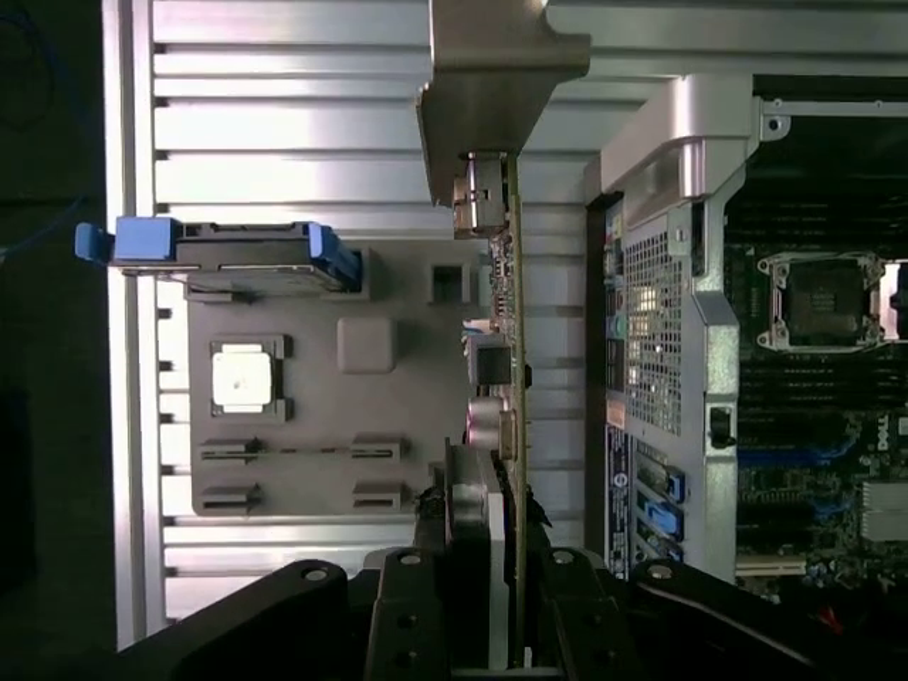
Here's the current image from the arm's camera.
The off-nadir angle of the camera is 2 degrees.
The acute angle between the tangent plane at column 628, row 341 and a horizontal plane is 89 degrees.
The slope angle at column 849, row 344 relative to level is 4 degrees.
